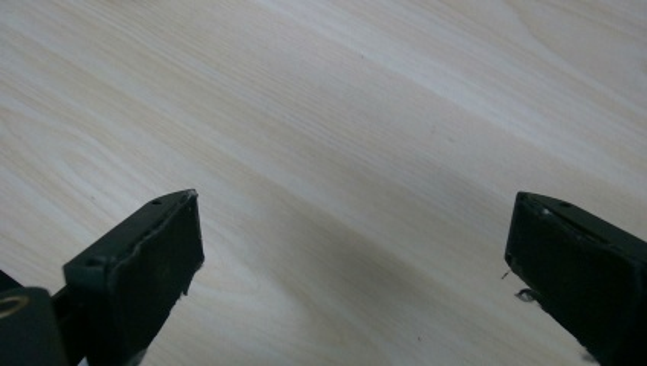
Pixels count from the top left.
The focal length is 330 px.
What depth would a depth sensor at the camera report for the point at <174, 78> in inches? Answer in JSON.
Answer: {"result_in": 7.0}
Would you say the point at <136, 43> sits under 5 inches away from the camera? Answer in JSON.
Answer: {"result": false}
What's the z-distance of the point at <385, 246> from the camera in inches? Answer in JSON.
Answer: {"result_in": 6.2}
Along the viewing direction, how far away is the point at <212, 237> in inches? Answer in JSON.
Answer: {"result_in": 6.4}
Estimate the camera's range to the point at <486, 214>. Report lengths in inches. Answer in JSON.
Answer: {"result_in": 6.2}
